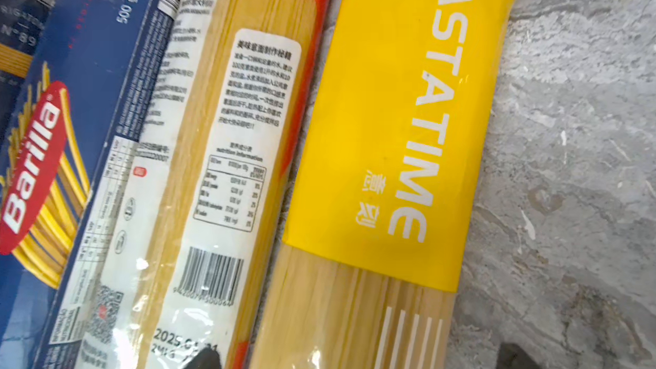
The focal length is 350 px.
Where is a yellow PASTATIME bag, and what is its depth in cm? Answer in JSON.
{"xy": [391, 161], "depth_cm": 15.1}
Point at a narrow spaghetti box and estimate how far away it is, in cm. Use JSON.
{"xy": [6, 349], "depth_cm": 16.1}
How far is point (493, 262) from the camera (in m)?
0.16
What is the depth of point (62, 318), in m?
0.17
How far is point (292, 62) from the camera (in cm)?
17.9
